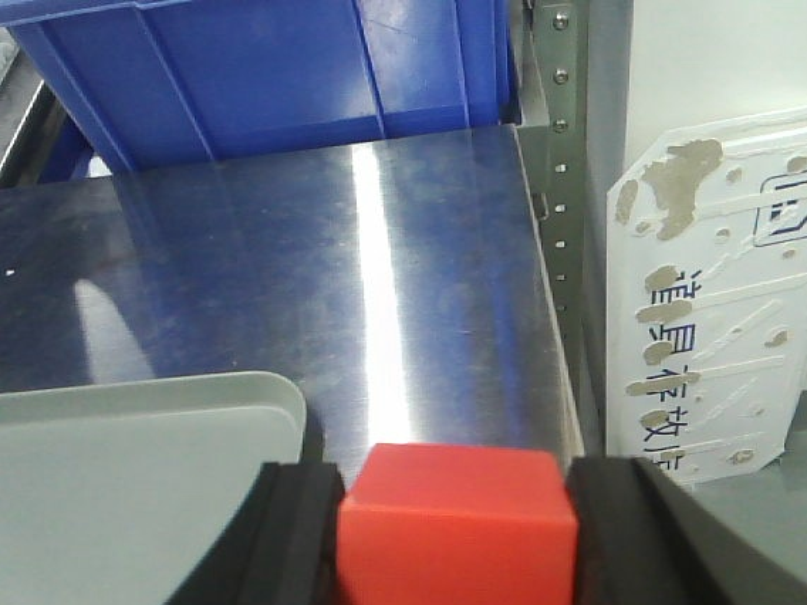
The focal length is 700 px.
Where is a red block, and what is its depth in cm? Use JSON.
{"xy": [458, 538], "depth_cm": 9.7}
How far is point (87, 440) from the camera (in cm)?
35.9
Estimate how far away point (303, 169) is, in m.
0.519
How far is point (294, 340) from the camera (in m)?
0.394
